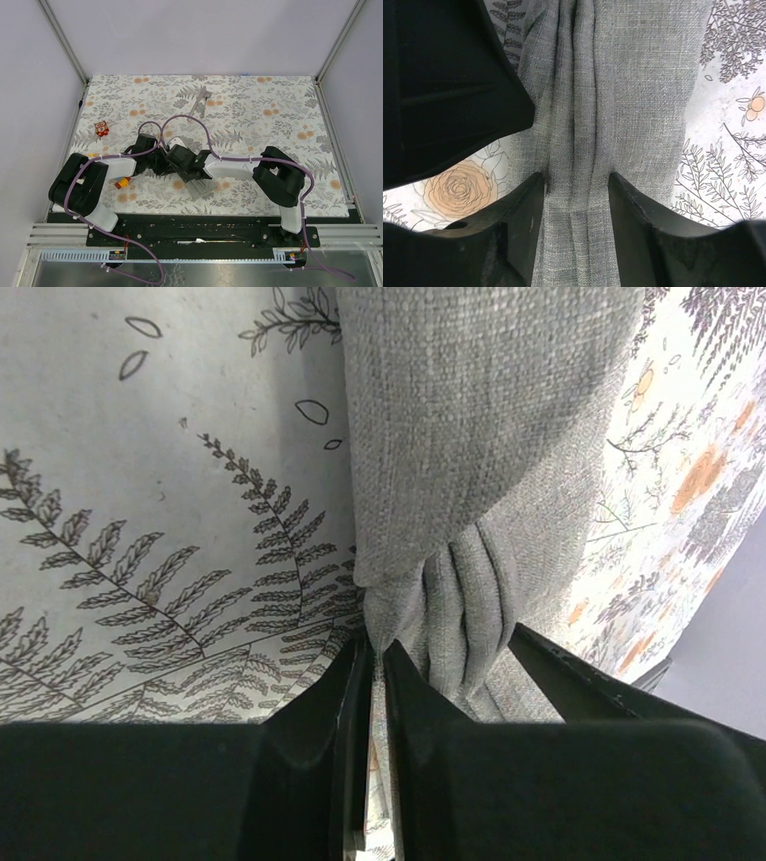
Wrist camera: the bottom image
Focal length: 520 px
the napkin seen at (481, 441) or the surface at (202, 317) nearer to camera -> The closer one is the surface at (202, 317).
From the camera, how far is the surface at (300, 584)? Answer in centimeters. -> Maybe 12 centimeters.
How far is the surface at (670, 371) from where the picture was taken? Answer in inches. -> 8 inches or so.
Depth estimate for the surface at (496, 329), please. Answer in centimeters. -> Around 9 centimeters.
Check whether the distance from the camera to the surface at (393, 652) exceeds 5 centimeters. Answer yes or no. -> Yes
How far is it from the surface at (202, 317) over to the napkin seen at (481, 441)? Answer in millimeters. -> About 56 millimeters apart.
